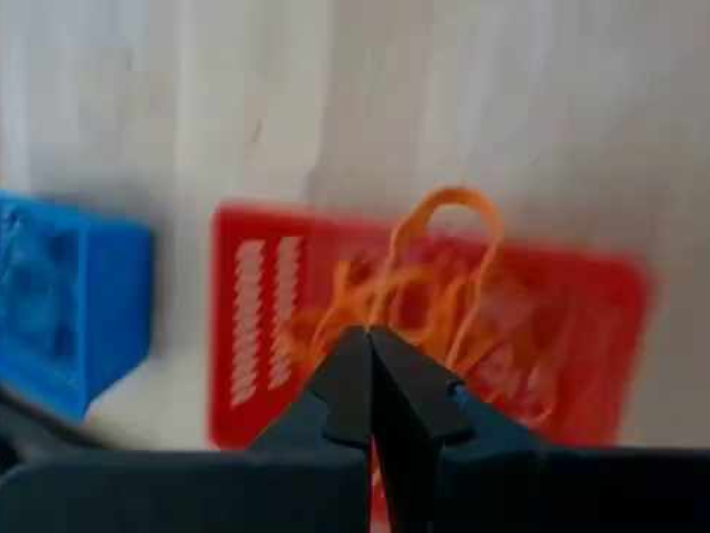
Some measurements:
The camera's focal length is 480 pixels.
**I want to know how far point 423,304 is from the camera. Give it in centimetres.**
About 21.4 cm.

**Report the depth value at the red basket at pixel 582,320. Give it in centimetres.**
About 19.4 cm.

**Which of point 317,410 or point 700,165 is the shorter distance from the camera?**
Point 317,410.

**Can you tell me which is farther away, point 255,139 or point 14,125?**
Point 14,125.

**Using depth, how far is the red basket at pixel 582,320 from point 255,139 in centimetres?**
About 17.2 cm.

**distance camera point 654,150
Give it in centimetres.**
About 17.7 cm.

